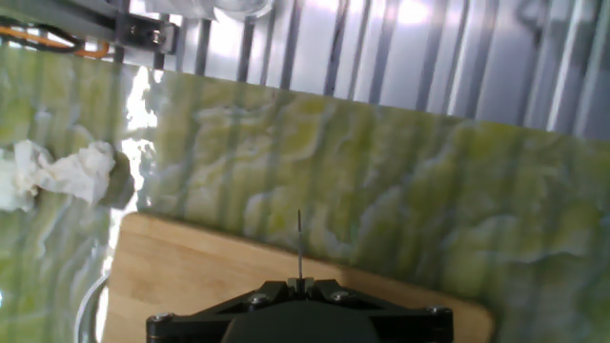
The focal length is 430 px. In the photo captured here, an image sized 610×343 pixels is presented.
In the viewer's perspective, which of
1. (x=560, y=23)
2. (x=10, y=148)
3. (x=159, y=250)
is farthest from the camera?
(x=10, y=148)

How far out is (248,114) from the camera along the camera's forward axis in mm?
385

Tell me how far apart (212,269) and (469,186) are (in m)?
0.234

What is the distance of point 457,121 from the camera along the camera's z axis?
0.359m

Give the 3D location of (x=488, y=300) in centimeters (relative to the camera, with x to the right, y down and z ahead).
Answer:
(15.3, 11.3, 36.6)

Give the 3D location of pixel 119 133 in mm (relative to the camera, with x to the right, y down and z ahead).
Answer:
(-176, -32, 405)

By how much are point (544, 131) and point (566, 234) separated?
87mm

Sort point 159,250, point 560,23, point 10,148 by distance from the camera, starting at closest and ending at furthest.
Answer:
1. point 560,23
2. point 159,250
3. point 10,148

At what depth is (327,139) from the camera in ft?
1.235

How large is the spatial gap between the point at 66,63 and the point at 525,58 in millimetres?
407

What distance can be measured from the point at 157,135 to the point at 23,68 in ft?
0.491

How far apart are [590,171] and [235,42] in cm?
31.4

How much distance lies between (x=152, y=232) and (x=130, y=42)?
0.550ft

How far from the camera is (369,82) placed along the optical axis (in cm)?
36.9

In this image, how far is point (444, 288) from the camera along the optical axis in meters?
0.371

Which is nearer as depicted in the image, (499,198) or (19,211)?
(499,198)

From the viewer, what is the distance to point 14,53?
1.359ft

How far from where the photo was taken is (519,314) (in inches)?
14.32

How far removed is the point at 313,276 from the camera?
1.212 feet

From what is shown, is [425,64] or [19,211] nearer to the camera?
[425,64]

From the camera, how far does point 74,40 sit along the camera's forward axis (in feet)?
1.307

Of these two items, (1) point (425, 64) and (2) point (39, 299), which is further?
(2) point (39, 299)

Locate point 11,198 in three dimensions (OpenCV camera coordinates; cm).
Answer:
(-28.1, 2.9, 40.9)
